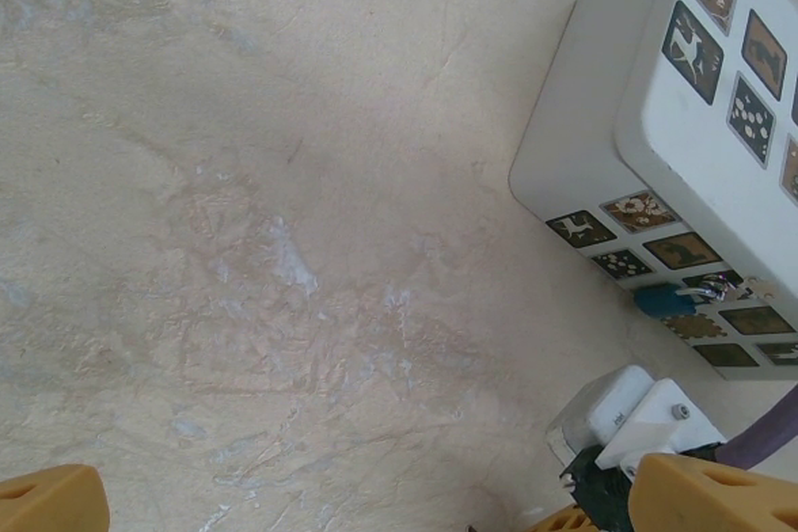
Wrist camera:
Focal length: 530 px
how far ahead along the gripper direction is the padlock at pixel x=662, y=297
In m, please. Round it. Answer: Roughly 0.21 meters.
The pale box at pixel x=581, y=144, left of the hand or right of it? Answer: Easy: right.
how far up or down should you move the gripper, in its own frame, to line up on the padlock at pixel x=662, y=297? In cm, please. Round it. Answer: You'd move 7 centimeters down.
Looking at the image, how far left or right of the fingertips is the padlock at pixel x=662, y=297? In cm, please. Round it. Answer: Around 18 centimeters to the right.
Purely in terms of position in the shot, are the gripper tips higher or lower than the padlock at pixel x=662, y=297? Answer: In the shot, the gripper tips appear lower than the padlock at pixel x=662, y=297.
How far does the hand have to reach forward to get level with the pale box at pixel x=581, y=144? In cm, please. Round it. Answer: 19 centimeters along the approach axis.
